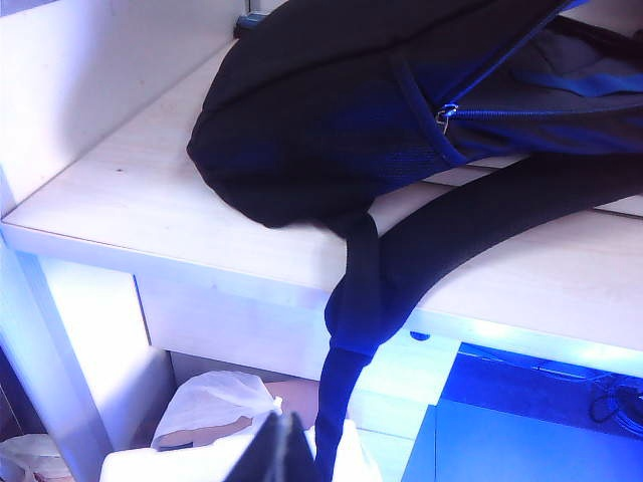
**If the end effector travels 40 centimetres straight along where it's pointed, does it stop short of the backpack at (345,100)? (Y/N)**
N

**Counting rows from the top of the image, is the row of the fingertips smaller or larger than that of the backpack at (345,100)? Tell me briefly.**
The row number is larger for the fingertips.

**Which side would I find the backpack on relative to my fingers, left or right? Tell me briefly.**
Right.

